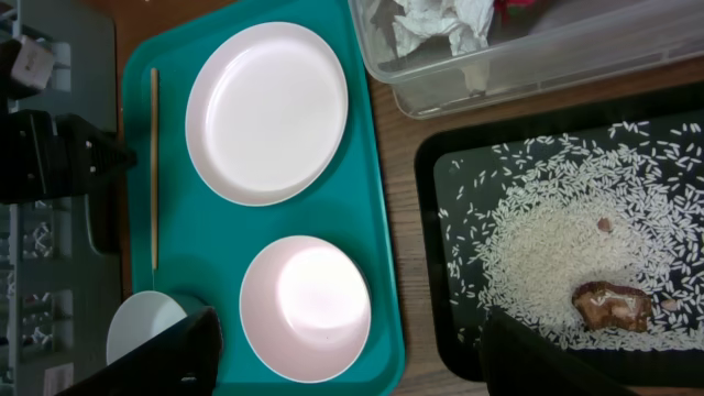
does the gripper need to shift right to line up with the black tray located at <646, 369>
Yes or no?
yes

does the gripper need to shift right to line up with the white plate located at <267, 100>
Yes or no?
no

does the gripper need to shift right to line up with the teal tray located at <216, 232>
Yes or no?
no

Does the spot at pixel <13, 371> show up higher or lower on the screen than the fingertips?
In the picture, the spot at pixel <13, 371> appears lower than the fingertips.

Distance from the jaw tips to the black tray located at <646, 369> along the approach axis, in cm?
10.7 centimetres forward.

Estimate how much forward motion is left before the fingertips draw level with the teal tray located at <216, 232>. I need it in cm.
About 26.3 centimetres, forward only.

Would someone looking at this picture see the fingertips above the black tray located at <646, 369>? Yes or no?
Yes.

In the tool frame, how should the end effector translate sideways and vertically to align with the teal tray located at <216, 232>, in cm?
It's 14.6 centimetres left and 12.5 centimetres down in the gripper's frame.

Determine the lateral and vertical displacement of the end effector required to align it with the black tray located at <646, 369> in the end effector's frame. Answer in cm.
You'd move 21.0 centimetres right and 14.5 centimetres down.

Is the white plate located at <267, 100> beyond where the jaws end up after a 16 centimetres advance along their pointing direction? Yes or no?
yes

